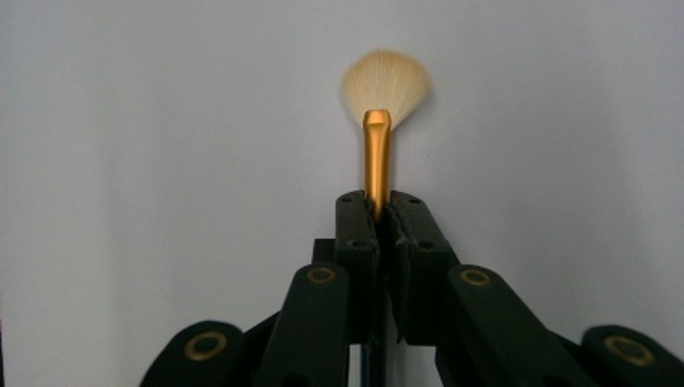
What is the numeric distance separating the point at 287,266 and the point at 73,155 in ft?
0.285

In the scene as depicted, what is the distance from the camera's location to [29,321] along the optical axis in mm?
115

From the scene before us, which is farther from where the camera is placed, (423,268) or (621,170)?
(621,170)

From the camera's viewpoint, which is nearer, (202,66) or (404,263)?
(404,263)

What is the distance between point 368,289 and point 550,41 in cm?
10.4

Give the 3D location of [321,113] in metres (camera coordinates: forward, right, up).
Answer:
(0.118, -0.007, 0.027)

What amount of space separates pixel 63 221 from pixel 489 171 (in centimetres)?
14.3

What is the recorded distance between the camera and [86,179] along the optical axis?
12.1 cm

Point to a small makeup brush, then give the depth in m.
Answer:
(376,121), 0.089 m

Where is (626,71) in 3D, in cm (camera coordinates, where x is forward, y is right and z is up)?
(11.1, 9.1, 3.9)

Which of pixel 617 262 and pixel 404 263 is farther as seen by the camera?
pixel 617 262

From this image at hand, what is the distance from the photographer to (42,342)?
0.114 m

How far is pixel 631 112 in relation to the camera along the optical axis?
10.9cm

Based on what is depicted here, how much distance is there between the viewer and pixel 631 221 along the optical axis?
10.5 centimetres

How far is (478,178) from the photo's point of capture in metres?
0.110

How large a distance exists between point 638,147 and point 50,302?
0.195 meters

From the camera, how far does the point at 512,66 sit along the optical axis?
11.5 centimetres

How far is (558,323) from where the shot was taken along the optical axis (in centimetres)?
10.2
